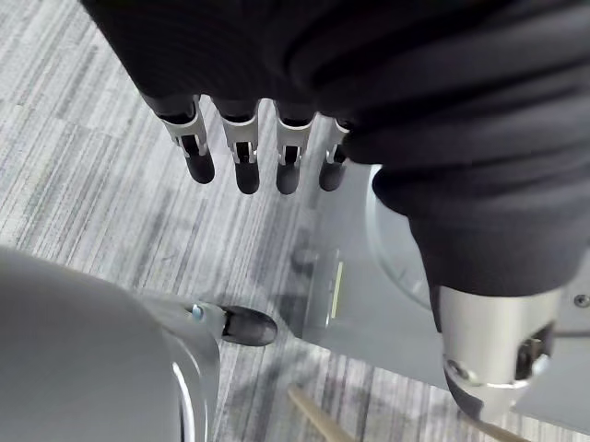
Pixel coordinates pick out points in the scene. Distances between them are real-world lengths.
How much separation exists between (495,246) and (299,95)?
0.059 m

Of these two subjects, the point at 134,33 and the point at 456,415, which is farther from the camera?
the point at 456,415

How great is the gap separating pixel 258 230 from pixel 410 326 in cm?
38.4

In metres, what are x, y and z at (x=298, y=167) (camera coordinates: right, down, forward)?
(-0.002, -0.035, 0.153)

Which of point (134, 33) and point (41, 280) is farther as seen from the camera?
point (41, 280)

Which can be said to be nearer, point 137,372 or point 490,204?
point 490,204

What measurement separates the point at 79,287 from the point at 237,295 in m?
0.459

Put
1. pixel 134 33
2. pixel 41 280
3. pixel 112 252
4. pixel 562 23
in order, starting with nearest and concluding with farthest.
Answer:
1. pixel 562 23
2. pixel 134 33
3. pixel 41 280
4. pixel 112 252

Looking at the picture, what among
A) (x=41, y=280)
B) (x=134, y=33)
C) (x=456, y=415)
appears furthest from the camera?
(x=456, y=415)

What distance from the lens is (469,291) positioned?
0.063m

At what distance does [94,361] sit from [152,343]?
3.6 cm

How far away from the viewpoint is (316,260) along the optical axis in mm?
601

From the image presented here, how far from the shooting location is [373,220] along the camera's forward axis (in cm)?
38.9

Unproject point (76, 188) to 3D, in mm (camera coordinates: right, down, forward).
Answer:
(-417, -77, 515)

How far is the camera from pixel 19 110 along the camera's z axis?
1.697 feet

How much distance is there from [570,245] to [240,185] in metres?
0.154

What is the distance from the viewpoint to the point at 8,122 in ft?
1.667

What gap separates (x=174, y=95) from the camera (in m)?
0.086

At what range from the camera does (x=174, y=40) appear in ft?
0.201

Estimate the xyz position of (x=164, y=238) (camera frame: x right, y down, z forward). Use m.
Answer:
(-0.264, 0.015, 0.535)

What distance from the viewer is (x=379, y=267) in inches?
13.72

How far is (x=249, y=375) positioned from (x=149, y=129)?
528mm

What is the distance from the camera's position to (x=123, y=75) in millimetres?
580
